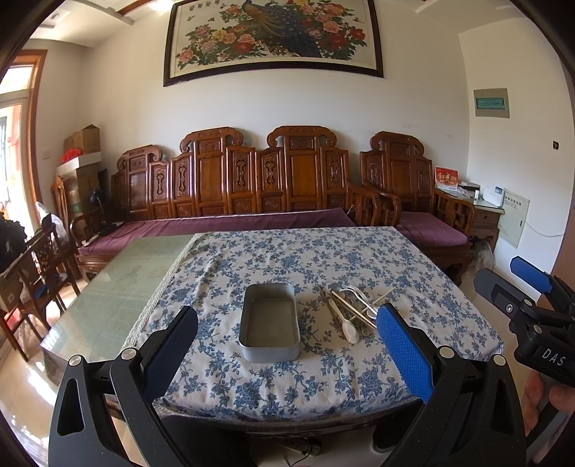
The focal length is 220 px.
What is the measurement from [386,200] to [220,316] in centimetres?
112.2

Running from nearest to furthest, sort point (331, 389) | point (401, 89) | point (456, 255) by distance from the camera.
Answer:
point (331, 389)
point (456, 255)
point (401, 89)

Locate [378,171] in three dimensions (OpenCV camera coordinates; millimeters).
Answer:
(727, -582, 1592)

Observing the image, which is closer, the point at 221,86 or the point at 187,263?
the point at 187,263

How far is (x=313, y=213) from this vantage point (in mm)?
1545

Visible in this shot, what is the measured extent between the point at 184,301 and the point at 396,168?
68.73 inches

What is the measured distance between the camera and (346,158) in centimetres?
156.7

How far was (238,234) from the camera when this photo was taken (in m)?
0.990

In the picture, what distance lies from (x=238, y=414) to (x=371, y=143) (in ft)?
6.025

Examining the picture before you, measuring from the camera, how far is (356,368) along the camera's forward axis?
0.383 meters

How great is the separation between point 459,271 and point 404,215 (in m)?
0.615

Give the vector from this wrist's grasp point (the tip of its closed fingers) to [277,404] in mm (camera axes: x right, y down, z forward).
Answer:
(-17, 250, 188)

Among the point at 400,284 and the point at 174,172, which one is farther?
the point at 174,172

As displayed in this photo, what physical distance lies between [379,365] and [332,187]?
55.93 inches

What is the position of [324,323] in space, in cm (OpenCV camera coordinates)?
(9.1, 19.0, 50.7)

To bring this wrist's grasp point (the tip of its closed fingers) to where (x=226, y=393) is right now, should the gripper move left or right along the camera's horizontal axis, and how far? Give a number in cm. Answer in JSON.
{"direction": "left", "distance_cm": 11.3}

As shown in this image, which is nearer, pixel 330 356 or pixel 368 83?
pixel 330 356

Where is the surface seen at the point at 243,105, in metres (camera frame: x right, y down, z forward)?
(-0.336, -1.071, 1.437)

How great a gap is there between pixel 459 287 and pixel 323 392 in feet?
5.185

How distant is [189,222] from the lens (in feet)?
4.894

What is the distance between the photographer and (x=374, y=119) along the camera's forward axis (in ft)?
4.870

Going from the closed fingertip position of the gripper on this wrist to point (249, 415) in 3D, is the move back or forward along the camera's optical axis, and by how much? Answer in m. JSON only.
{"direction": "forward", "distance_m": 0.181}

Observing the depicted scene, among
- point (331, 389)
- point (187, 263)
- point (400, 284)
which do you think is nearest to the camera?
point (331, 389)

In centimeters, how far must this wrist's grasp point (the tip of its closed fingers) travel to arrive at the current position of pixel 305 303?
46.7

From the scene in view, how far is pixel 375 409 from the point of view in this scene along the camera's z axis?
1.073 ft

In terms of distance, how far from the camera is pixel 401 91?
1.355m

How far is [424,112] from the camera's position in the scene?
1.421 m
